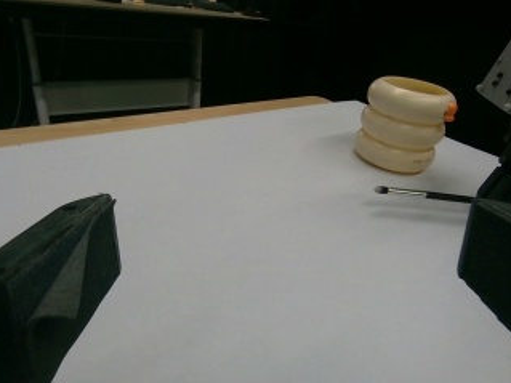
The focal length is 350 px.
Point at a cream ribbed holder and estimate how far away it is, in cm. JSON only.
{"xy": [407, 112], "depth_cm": 39.2}
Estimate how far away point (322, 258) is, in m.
0.28
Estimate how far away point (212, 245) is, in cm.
27.8
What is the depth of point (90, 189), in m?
0.32
